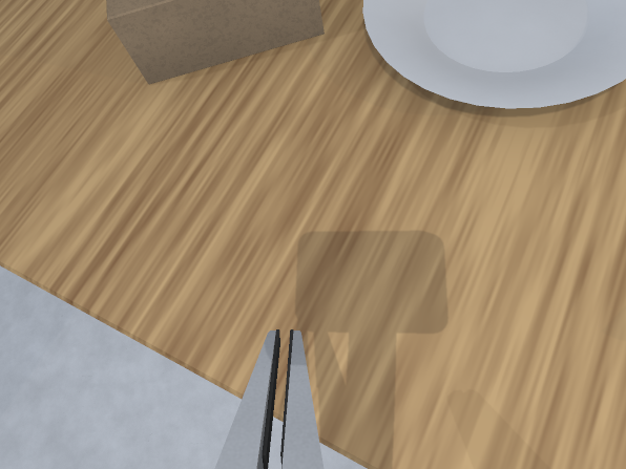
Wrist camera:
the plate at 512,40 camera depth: 26.0 cm
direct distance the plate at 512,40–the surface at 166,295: 22.7 cm
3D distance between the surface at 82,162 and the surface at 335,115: 14.7 cm
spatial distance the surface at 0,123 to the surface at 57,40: 7.1 cm
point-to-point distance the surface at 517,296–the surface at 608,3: 17.4 cm
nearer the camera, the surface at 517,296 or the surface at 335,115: the surface at 517,296
